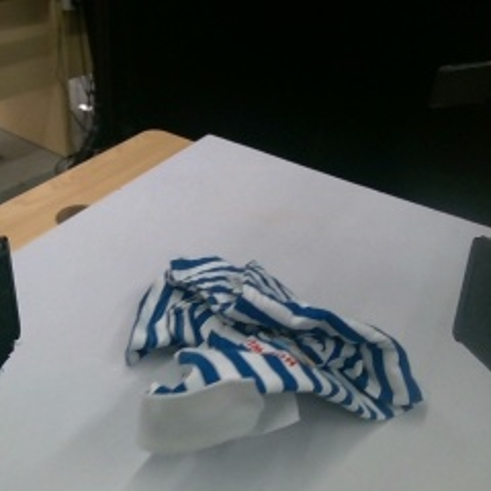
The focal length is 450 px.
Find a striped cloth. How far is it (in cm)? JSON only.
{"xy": [219, 311], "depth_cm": 28.4}
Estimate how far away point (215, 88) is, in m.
1.171
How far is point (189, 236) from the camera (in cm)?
45.2
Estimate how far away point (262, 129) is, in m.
1.093
